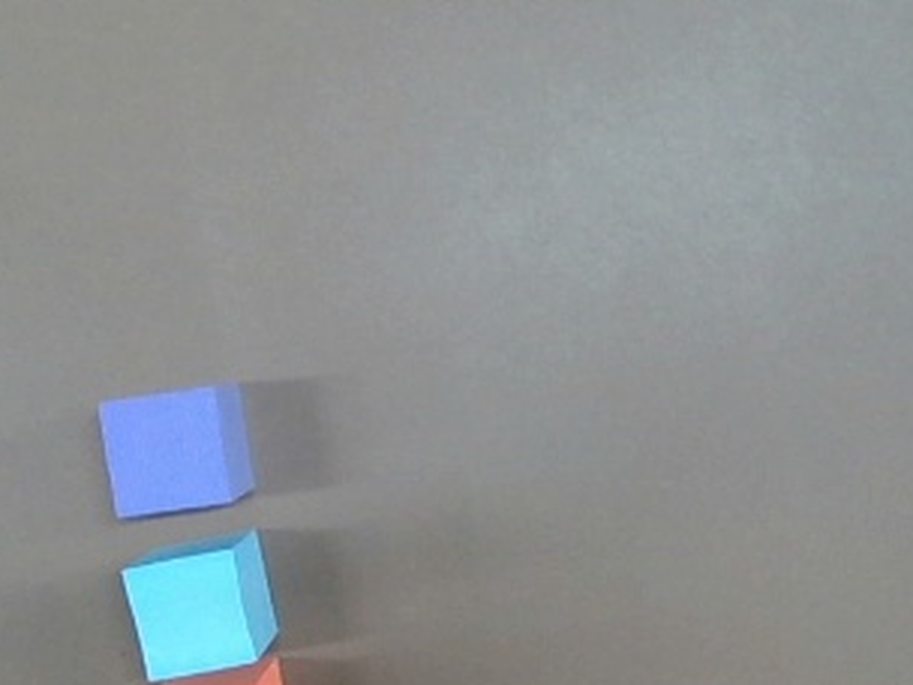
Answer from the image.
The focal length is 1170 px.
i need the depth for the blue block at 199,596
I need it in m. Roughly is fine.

Roughly 0.60 m

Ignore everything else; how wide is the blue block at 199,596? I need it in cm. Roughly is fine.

Roughly 7 cm

